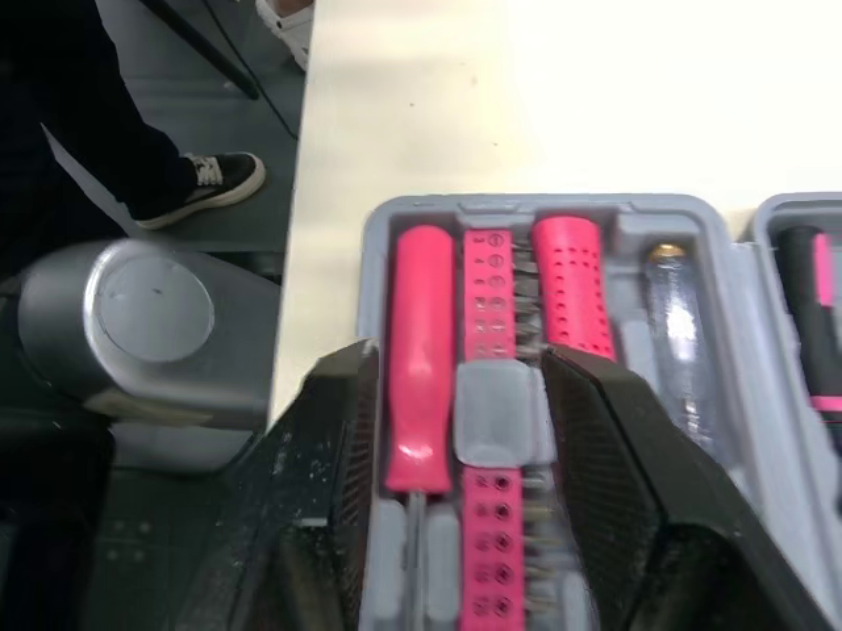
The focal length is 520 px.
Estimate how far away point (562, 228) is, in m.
0.170
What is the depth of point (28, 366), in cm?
24.0
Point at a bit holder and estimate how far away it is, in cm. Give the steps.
Location: (491, 406)
Edges: (499, 359), (505, 467)
Apparent size = √((505 - 499)² + (467 - 359)²) = 108 px
True size ≈ 3.2 cm
Distance from the camera = focal length × true size / apparent size = 520 × 3.2 / 108 = 15.4 cm
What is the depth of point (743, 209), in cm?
19.1
